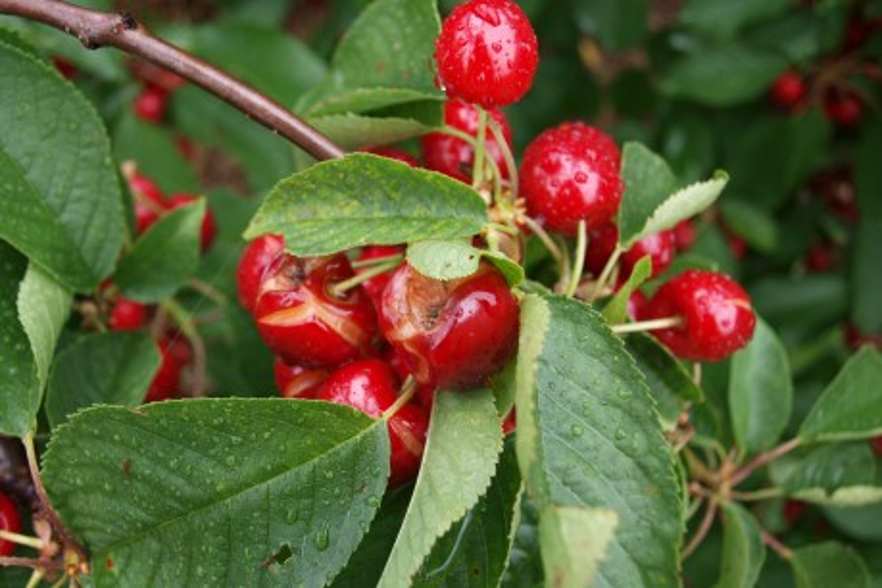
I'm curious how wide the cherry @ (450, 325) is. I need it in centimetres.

2.1 cm

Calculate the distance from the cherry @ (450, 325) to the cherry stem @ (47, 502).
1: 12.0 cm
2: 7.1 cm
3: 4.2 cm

2

